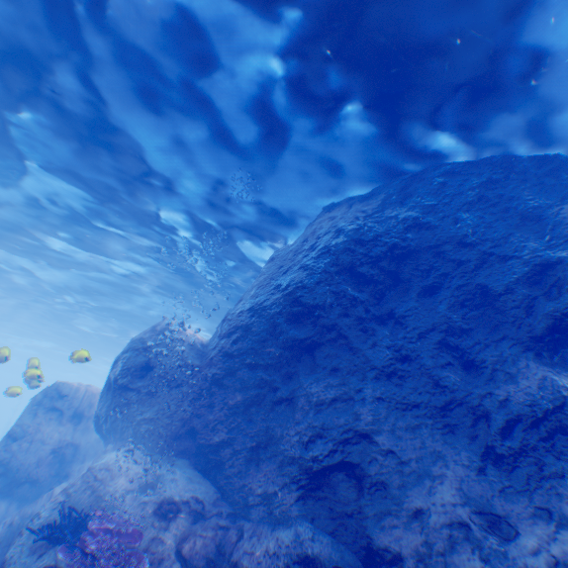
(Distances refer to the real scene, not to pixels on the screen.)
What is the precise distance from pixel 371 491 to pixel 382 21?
8.98 meters

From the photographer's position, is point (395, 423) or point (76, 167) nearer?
point (395, 423)

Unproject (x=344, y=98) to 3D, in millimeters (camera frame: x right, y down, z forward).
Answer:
(1440, -4415, 7431)

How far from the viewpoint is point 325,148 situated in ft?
28.6

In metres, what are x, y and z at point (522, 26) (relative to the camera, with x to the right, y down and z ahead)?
(4.41, -4.77, 5.78)

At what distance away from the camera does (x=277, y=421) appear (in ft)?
24.2

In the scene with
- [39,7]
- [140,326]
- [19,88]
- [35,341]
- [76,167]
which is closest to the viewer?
[39,7]

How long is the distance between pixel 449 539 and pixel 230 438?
185 inches

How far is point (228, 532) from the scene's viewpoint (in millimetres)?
6334

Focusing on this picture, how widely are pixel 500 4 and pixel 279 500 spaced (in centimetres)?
1009

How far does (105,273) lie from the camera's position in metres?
18.2

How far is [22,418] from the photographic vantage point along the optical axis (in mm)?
10958

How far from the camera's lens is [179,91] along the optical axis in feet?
26.0

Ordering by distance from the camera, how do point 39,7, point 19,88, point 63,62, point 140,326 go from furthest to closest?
point 140,326 → point 19,88 → point 63,62 → point 39,7

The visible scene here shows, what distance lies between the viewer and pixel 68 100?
867cm

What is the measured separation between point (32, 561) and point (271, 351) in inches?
218

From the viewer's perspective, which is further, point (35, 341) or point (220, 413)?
point (35, 341)

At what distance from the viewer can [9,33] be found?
7.34 metres

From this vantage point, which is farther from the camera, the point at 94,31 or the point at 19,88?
the point at 19,88

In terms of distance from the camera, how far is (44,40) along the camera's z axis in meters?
7.35

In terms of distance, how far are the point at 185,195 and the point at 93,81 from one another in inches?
161

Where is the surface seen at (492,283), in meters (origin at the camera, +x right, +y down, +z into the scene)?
(4.72, -0.02, 7.25)

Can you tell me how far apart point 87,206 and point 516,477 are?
50.9 feet
